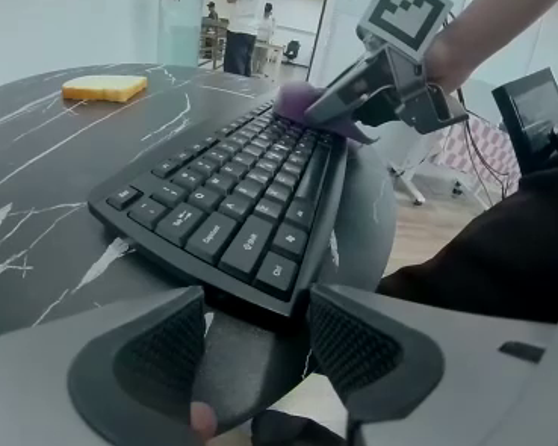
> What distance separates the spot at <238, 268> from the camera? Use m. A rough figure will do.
Approx. 0.11 metres.
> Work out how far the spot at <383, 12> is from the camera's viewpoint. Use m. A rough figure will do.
Approx. 0.14 metres.
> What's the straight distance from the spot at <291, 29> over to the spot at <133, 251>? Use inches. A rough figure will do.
Approx. 194 inches.
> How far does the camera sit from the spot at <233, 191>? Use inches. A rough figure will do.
Approx. 6 inches.
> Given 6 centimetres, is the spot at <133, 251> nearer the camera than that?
No.
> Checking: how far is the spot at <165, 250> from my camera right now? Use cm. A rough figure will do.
Approx. 11 centimetres.
